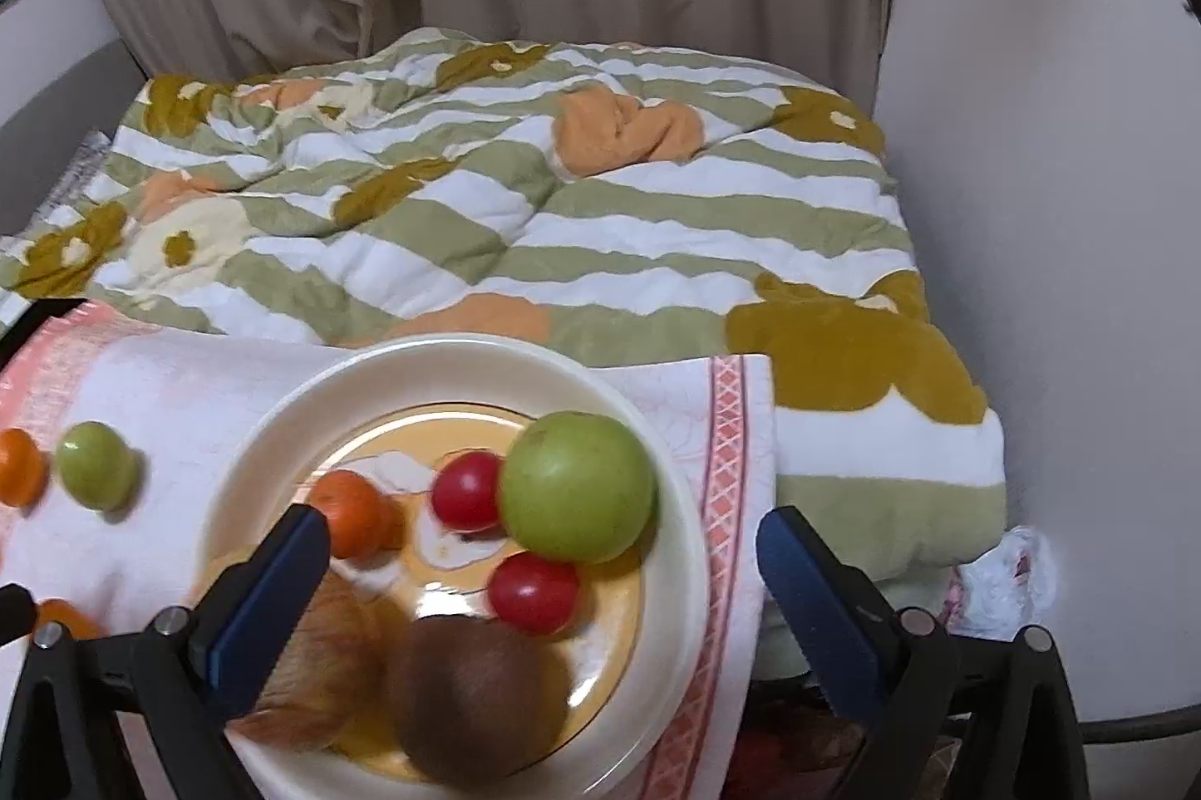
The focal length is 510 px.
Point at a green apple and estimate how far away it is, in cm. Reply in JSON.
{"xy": [576, 498], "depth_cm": 15.0}
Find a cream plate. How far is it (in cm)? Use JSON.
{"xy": [288, 431], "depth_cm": 21.0}
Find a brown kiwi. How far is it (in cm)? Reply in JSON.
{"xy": [467, 704], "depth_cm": 12.2}
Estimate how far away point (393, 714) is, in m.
0.125
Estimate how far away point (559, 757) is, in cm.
13.4
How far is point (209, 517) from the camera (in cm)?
17.8
